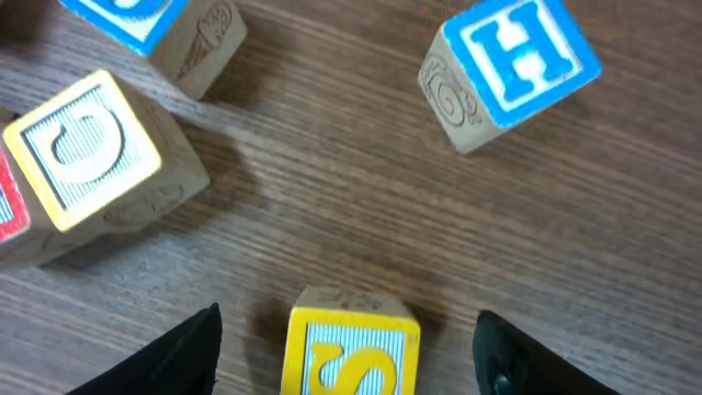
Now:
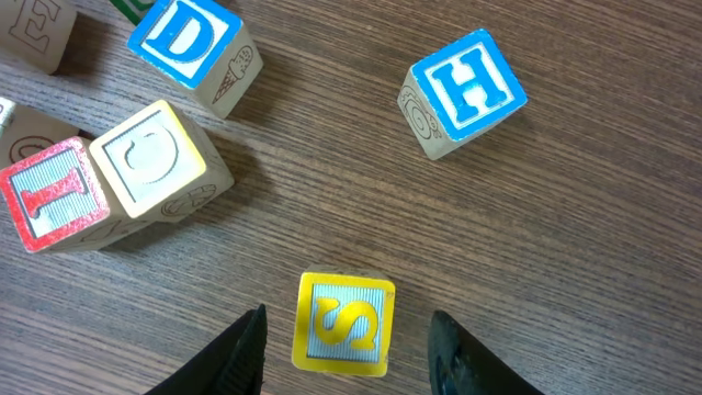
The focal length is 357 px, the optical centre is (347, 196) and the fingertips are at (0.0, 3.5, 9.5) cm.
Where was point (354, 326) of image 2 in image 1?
[364, 382]
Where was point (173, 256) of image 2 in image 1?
[133, 274]
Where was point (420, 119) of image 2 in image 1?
[450, 99]
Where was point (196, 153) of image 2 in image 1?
[149, 142]
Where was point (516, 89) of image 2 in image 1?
[585, 56]
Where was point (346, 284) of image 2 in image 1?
[353, 324]
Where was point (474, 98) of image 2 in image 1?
[528, 68]
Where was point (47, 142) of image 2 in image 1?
out of view
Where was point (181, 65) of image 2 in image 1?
[130, 23]
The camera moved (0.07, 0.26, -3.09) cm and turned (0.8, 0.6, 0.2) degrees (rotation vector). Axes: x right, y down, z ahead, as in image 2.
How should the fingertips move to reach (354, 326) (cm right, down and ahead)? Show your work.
In image 1: (364, 382)
Lens distortion: small
Without the rotation = (364, 382) rotated by (-0.8, -0.6, -0.2) degrees = (361, 388)
Disparity in y = 388 - 326 = 62 px
Pixels from centre = 388 - 196 = 192 px
Depth = (focal length * move down - pixels from centre * move ahead) / disparity = (357 * 0.26 - 192 * (-3.09)) / 62 = (92.82 - (-593.28)) / 62 = 686.1 / 62 = 11.1 cm
Right of the camera = (x - centre x) * depth / focal length = (354 - 347) * 11.1 / 357 = 0.2 cm
Down from the camera = (y - centre y) * depth / focal length = (326 - 196) * 11.1 / 357 = 4.0 cm
Offset = (right, down, depth) - fingertips = (0.2, 4.0, 11.1) - (0.0, 3.5, 9.5) = (0.2, 0.5, 1.6) cm
Is that point where the fingertips would close? maybe
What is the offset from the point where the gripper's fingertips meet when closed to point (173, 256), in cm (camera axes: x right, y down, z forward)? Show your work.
In image 1: (133, 274)
Lens distortion: small
Without the rotation = (133, 274) rotated by (-0.8, -0.6, -0.2) degrees = (127, 281)
Disparity in x = 127 - 173 = -46 px
Pixels from centre = 127 - 347 = -220 px
Depth = (focal length * move right - pixels from centre * move ahead) / disparity = (357 * 0.07 - (-220) * (-3.09)) / (-46) = (24.99 - 679.8) / (-46) = -654.81 / (-46) = 14.2 cm
Right of the camera = (x - centre x) * depth / focal length = (173 - 347) * 14.2 / 357 = -6.9 cm
Down from the camera = (y - centre y) * depth / focal length = (256 - 196) * 14.2 / 357 = 2.4 cm
Offset = (right, down, depth) - fingertips = (-6.9, 2.4, 14.2) - (0.0, 3.5, 9.5) = (-6.9, -1.1, 4.7) cm
Is that point where the fingertips would close? no
